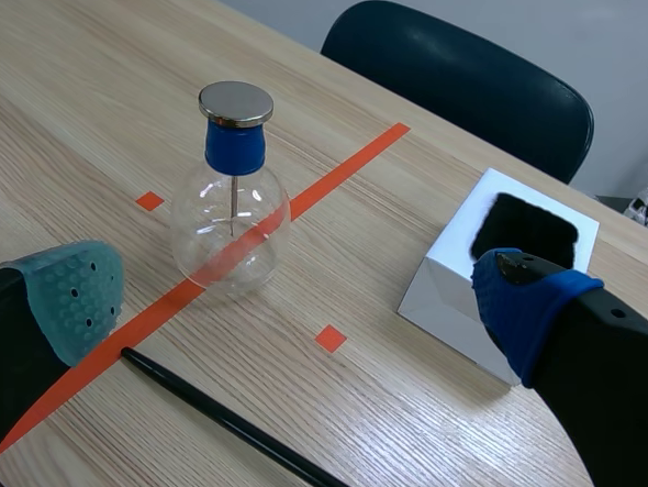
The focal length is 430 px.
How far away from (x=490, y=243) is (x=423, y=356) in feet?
0.352

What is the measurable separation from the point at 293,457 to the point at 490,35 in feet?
4.503

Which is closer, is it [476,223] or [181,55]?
[476,223]

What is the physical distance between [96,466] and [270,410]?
111mm

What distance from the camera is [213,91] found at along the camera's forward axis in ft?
0.904

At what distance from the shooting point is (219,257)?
0.317 meters

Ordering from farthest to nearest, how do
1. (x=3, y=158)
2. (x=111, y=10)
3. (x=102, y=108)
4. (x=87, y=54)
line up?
1. (x=111, y=10)
2. (x=87, y=54)
3. (x=102, y=108)
4. (x=3, y=158)

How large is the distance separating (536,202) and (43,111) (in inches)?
20.13

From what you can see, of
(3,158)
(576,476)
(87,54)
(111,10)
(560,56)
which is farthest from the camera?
(560,56)

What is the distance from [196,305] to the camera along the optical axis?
0.348 meters

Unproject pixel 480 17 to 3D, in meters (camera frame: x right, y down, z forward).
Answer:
(0.463, -0.669, 1.253)

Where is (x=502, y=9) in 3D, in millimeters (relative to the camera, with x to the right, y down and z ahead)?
(515, -676, 1220)

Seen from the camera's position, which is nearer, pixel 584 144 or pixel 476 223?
pixel 476 223

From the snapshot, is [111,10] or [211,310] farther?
[111,10]

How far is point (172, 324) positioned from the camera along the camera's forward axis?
33.3cm

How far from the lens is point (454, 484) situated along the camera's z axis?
29.0 cm

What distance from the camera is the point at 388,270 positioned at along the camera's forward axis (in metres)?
0.405

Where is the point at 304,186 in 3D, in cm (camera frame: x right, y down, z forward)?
(-2.0, -6.1, 46.2)

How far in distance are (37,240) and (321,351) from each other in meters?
0.253

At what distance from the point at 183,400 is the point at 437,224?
0.990 ft

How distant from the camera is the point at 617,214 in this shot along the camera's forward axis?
1.732 ft

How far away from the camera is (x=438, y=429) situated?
31.4 centimetres

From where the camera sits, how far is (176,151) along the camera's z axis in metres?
0.463
